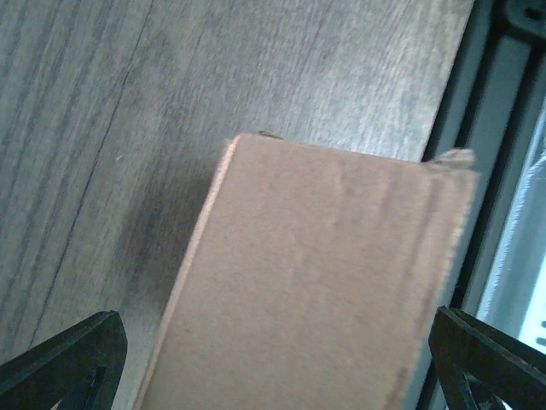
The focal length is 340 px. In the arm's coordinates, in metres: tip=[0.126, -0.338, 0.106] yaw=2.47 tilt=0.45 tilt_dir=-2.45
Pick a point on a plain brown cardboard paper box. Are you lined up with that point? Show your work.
Plain brown cardboard paper box: pixel (302, 305)
Going straight down, the gripper lands at: (278, 329)
Gap right in the image ≈ 0.003 m
Gap up in the image ≈ 0.014 m
Image right, in the arm's axes = (cos(yaw), sin(yaw)) = (cos(2.47), sin(2.47)) = (-0.783, 0.622)
Image up, in the arm's axes = (-sin(yaw), cos(yaw)) = (-0.622, -0.783)
Move = gap right * image right + gap up * image up = 0.003 * (-0.783, 0.622) + 0.014 * (-0.622, -0.783) = (-0.011, -0.009) m
Target = tip + move = (0.126, -0.338) + (-0.011, -0.009) = (0.115, -0.347) m
Distance to move = sqrt((-0.011)^2 + (-0.009)^2) = 0.014 m
Lined up (within 0.02 m)? 0.014 < 0.02, so yes
